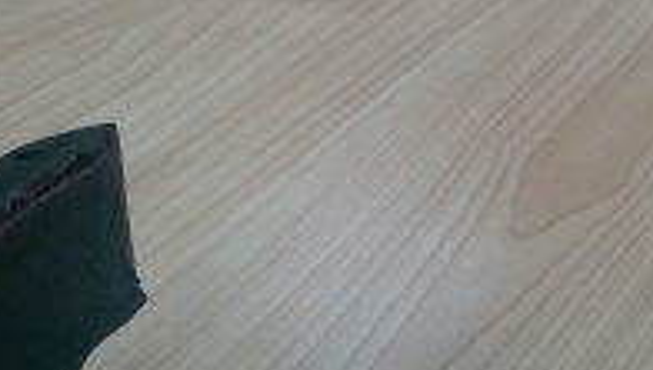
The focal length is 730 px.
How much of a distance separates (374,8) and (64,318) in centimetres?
16.4

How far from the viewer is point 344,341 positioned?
0.469 ft

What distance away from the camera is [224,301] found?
15.2cm

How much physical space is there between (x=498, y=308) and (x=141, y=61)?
0.124 m

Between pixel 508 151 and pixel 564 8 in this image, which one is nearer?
pixel 508 151

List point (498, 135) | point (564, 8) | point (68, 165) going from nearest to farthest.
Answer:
point (68, 165)
point (498, 135)
point (564, 8)

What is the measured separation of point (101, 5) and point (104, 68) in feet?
0.112

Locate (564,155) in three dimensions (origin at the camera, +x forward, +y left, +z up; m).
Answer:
(0.174, -0.059, 0.007)

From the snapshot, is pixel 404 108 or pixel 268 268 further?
pixel 404 108

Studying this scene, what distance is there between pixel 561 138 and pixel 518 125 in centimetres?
1.2

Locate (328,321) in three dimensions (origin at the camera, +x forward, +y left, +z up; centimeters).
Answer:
(14.6, -0.1, -2.7)

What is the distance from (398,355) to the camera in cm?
14.0

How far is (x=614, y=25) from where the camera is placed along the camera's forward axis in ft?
0.693

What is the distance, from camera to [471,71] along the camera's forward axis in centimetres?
19.9

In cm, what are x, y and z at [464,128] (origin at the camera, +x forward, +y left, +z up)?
(18.3, -3.6, 1.5)

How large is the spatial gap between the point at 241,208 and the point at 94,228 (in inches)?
3.29

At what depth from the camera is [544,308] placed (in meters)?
0.145

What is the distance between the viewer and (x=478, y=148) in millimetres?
178

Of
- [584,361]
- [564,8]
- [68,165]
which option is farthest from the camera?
[564,8]

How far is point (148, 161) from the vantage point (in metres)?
0.181

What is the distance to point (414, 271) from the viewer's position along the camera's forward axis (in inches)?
6.03

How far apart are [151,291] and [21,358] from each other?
8.0 centimetres
